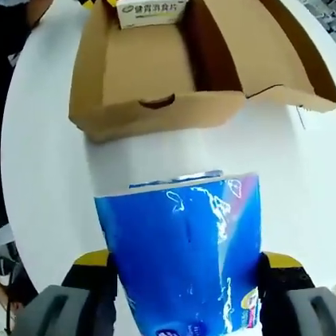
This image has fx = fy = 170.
What's the distance from my viewpoint to the shoe box near column 153, row 72? I need it in cm.

22.3 cm

The spot at column 200, row 115 and the spot at column 70, row 164: how much farther off is the second one? I need it in cm.

4.0 cm

Estimate depth: the spot at column 50, row 195. I need it in cm.

20.5 cm

From the camera, how far is the spot at column 111, row 146? I need it in cm.

21.3 cm

Is the separation between the spot at column 126, row 141 and the camera under 10 cm? Reply YES or NO.

NO

Work out how far the spot at column 282, row 216 is from the camera's viewpoint. I need it in cm.

21.1 cm

